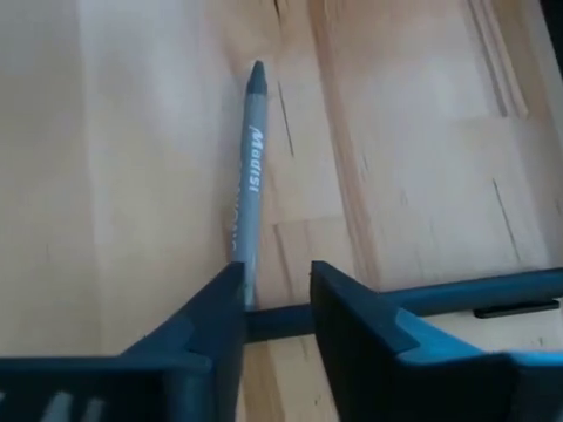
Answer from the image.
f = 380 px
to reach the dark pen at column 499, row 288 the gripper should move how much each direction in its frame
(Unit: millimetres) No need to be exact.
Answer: 75mm to the right, 14mm down, 16mm forward.
